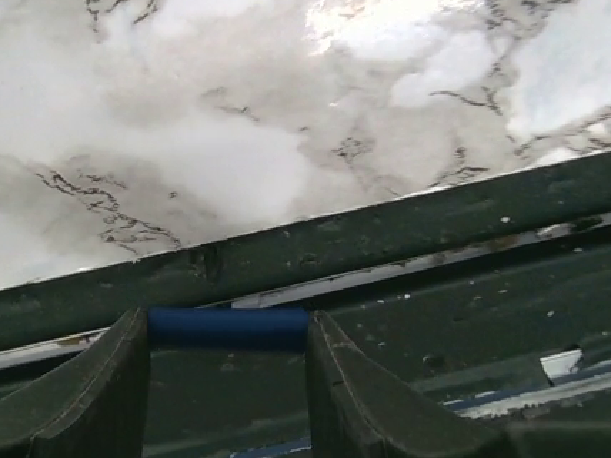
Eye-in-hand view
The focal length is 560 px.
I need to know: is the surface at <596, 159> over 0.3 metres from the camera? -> Nope
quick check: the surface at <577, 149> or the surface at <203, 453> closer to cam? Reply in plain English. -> The surface at <577, 149> is in front.
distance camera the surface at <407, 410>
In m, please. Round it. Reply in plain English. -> Close to 0.08 metres.
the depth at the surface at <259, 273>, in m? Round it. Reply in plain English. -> The surface at <259, 273> sits about 0.18 metres away.
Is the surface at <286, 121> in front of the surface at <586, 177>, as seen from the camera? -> Yep
